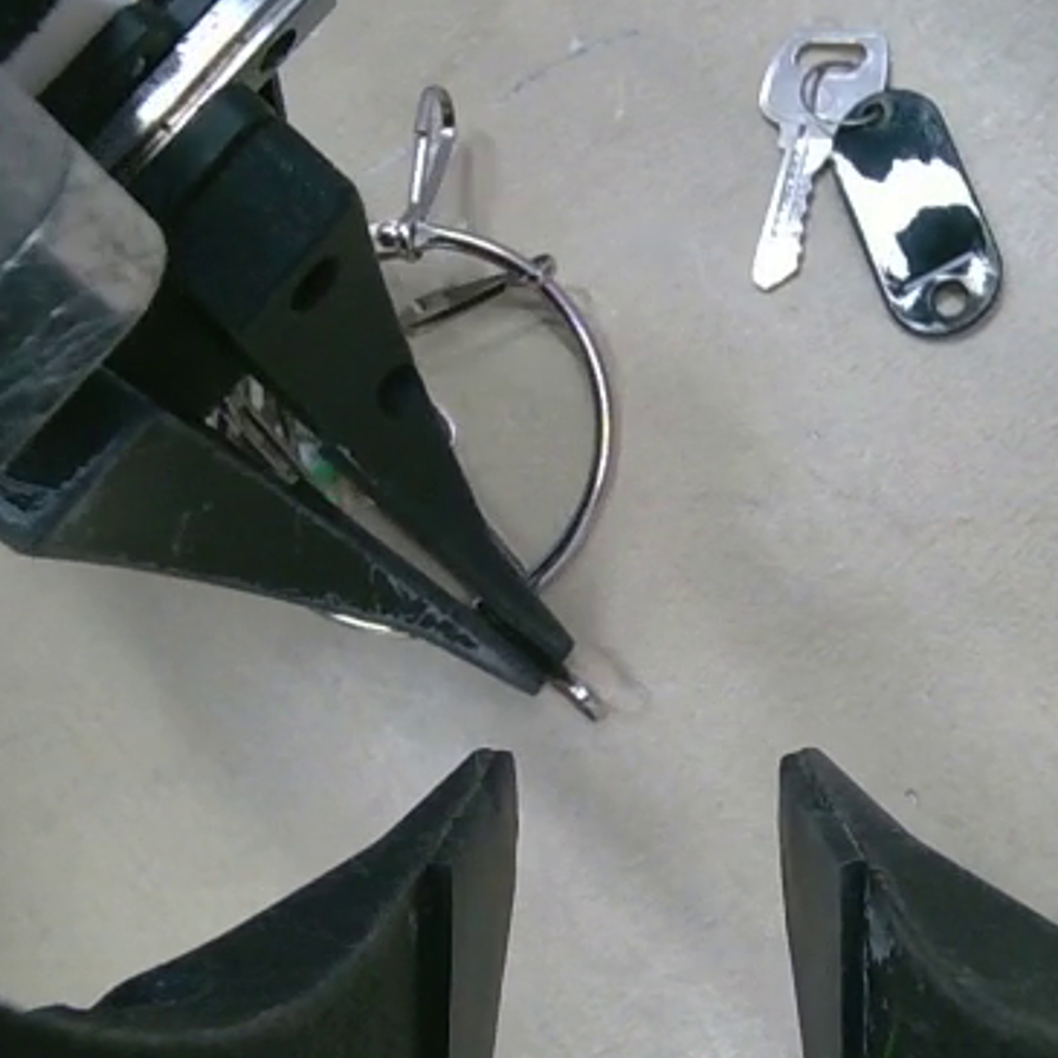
Prompt: What's the grasp width for the black key tag in m? Round it.
Response: Approx. 0.02 m.

Prompt: The silver key is how far from the camera in m? Round it.
Response: Approx. 0.23 m.

